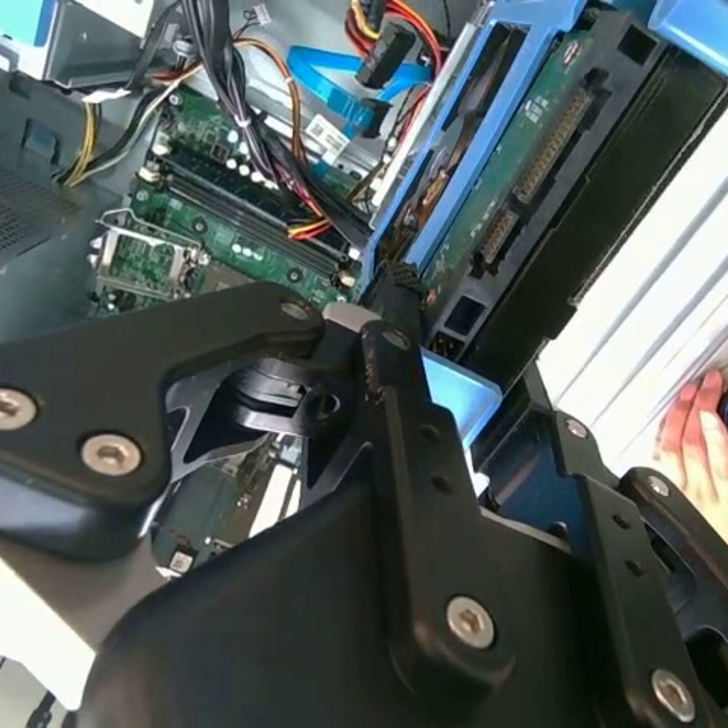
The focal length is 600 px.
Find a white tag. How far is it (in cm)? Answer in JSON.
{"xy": [320, 129], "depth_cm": 35.6}
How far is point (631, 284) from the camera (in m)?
0.456
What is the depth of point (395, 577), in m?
0.067
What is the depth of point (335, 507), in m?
0.078
